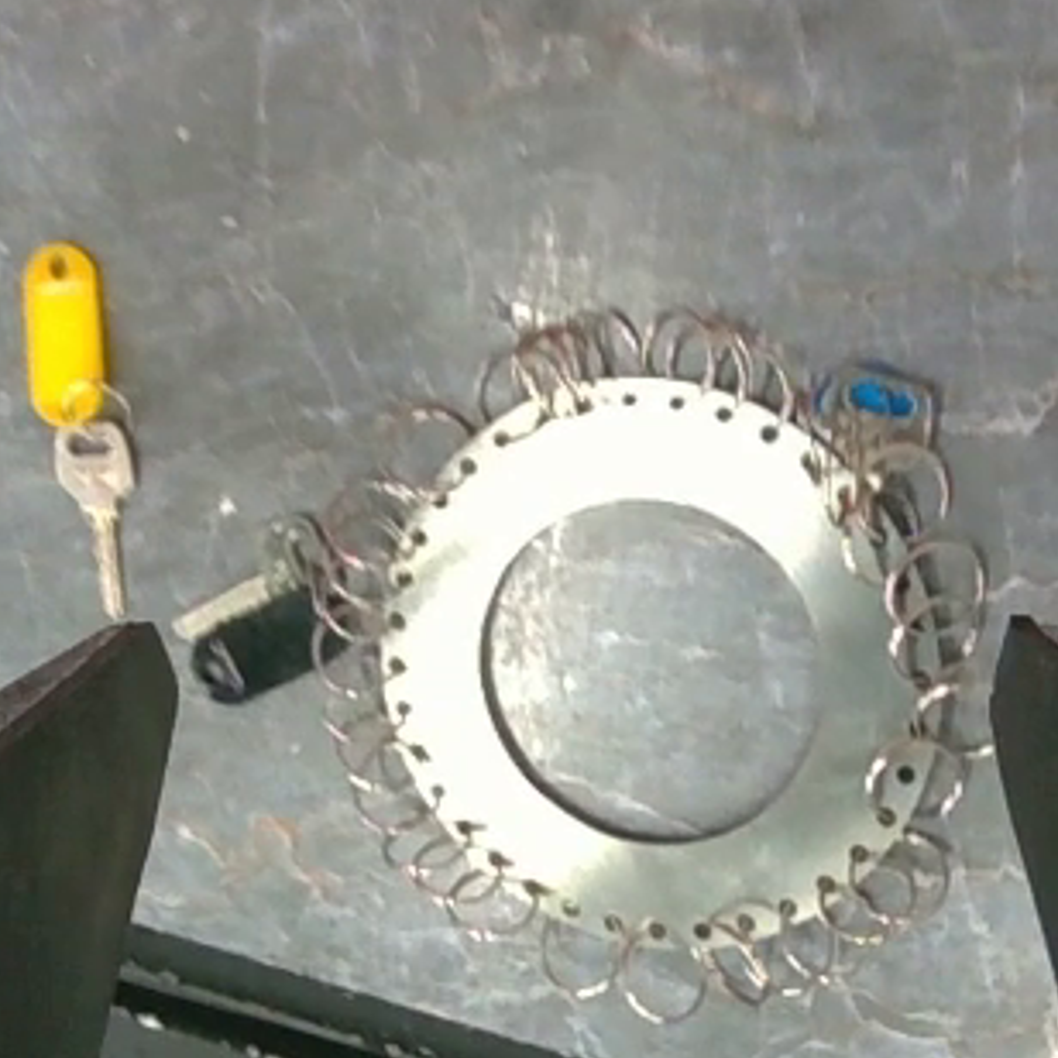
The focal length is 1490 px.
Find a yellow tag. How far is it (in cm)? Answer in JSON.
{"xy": [63, 276], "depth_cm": 39.3}
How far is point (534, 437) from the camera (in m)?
0.359
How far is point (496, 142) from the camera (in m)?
0.356
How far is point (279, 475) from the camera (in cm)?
38.5
